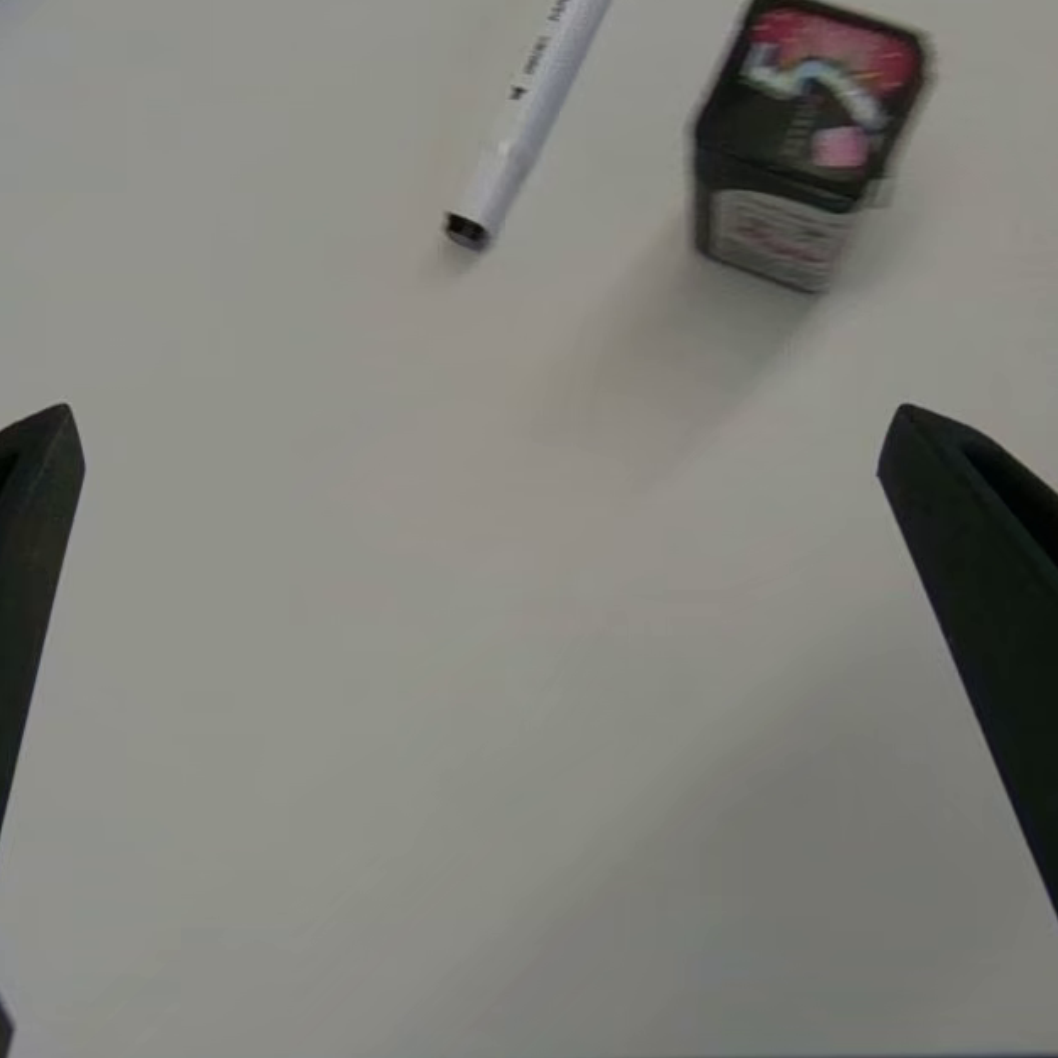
Would lifting the box seen at (801, 139) straight up in the picture leave it on the left side of the image? Answer: No.
The box seen at (801, 139) lands on which side, right or left, if the image is flipped top-to-bottom? Answer: Right.
